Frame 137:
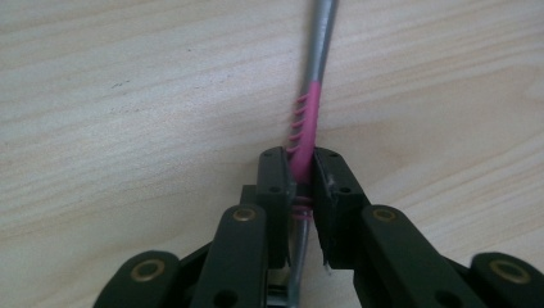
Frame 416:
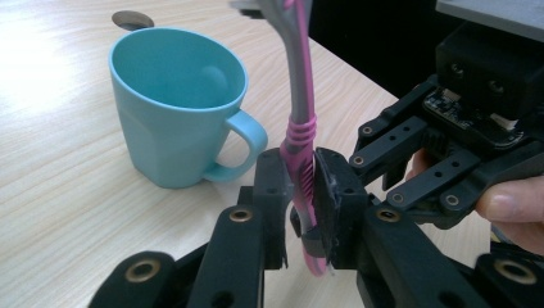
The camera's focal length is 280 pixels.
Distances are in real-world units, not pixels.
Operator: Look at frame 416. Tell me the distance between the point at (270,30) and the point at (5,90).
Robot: I'd say 36.0 cm.
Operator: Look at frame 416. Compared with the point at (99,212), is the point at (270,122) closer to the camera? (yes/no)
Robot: no
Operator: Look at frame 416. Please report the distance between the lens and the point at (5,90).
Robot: 24.2 cm, roughly.
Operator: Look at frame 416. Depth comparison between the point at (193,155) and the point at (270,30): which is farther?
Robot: The point at (270,30) lies farther out.
